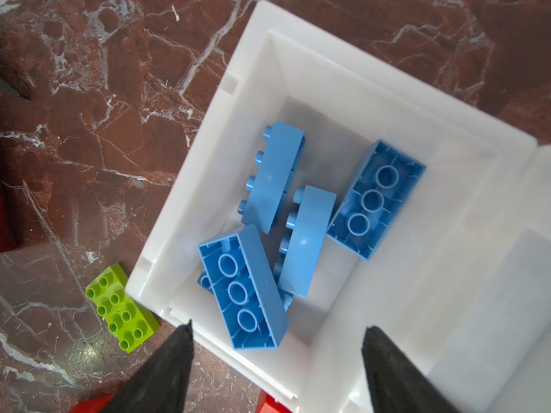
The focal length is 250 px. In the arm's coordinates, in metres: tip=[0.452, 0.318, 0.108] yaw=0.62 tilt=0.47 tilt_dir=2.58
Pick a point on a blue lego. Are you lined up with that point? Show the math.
Blue lego: pixel (389, 173)
Spot straight below the gripper: (290, 280)
Error right in the image ~ 0.059 m
Error up in the image ~ 0.062 m
Image right, in the arm's axes = (cos(yaw), sin(yaw)) = (cos(0.62), sin(0.62)) = (0.814, 0.581)
Image up, in the arm's axes = (-sin(yaw), cos(yaw)) = (-0.581, 0.814)
Move = error right * image right + error up * image up = 0.059 * (0.814, 0.581) + 0.062 * (-0.581, 0.814) = (0.012, 0.085) m
Target = tip + move = (0.452, 0.318) + (0.012, 0.085) = (0.464, 0.403) m
Distance to move = sqrt(0.012**2 + 0.085**2) = 0.086 m
Lined up (within 0.02 m)? 0.086 >= 0.02, so no
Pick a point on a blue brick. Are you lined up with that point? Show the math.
Blue brick: pixel (234, 257)
Spot straight below the gripper: (290, 280)
Error right in the image ~ -0.029 m
Error up in the image ~ 0.017 m
Image right, in the arm's axes = (cos(yaw), sin(yaw)) = (cos(0.62), sin(0.62)) = (0.814, 0.581)
Image up, in the arm's axes = (-sin(yaw), cos(yaw)) = (-0.581, 0.814)
Move = error right * image right + error up * image up = -0.029 * (0.814, 0.581) + 0.017 * (-0.581, 0.814) = (-0.033, -0.003) m
Target = tip + move = (0.452, 0.318) + (-0.033, -0.003) = (0.419, 0.315) m
Distance to move = sqrt((-0.033)**2 + (-0.003)**2) = 0.033 m
Lined up (within 0.02 m)? 0.033 >= 0.02, so no
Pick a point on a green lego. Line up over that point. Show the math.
Green lego: pixel (132, 323)
Spot straight below the gripper: (290, 280)
Error right in the image ~ -0.133 m
Error up in the image ~ -0.050 m
Image right, in the arm's axes = (cos(yaw), sin(yaw)) = (cos(0.62), sin(0.62)) = (0.814, 0.581)
Image up, in the arm's axes = (-sin(yaw), cos(yaw)) = (-0.581, 0.814)
Move = error right * image right + error up * image up = -0.133 * (0.814, 0.581) + (-0.050) * (-0.581, 0.814) = (-0.079, -0.118) m
Target = tip + move = (0.452, 0.318) + (-0.079, -0.118) = (0.373, 0.200) m
Distance to move = sqrt((-0.079)**2 + (-0.118)**2) = 0.142 m
Lined up before the move (within 0.02 m)? 0.142 >= 0.02, so no
